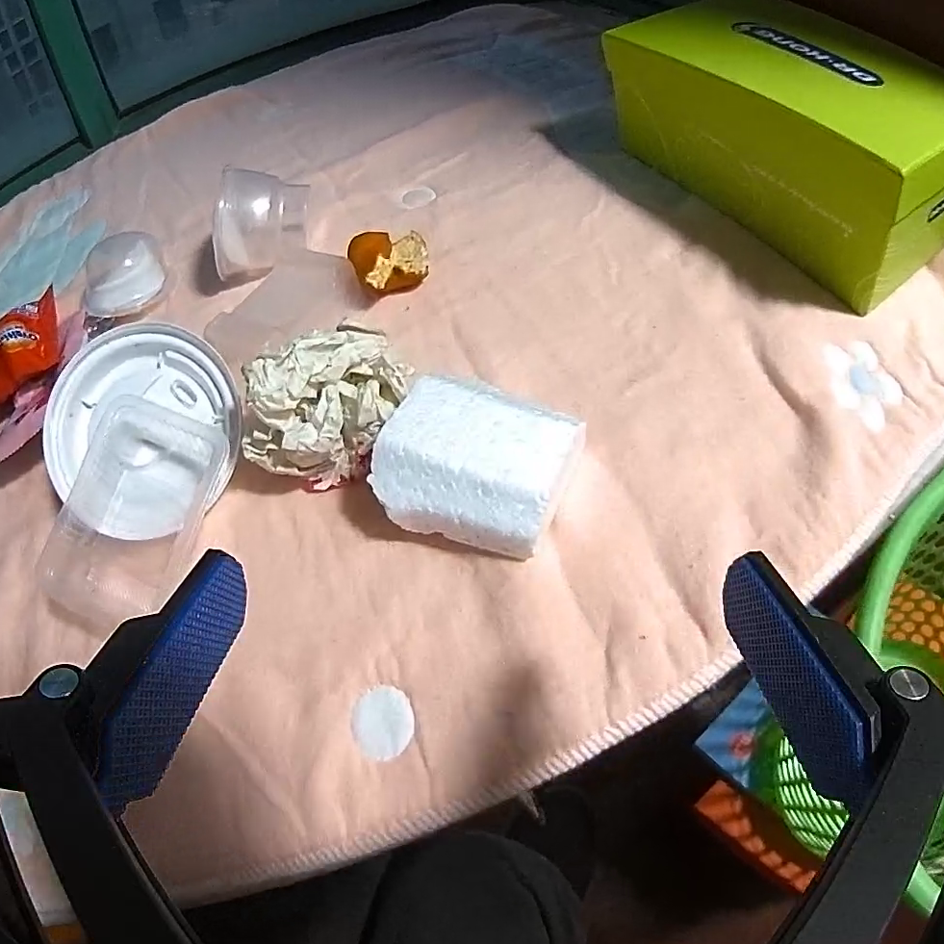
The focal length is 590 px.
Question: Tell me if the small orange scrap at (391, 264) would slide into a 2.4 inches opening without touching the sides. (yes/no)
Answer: Yes.

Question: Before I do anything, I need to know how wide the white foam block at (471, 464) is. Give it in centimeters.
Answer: Approximately 6.4 centimeters.

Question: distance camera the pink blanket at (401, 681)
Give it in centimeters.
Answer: Approximately 17.5 centimeters.

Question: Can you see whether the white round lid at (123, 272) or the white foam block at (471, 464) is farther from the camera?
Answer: The white round lid.

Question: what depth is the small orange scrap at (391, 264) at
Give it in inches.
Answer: Approximately 11.2 inches.

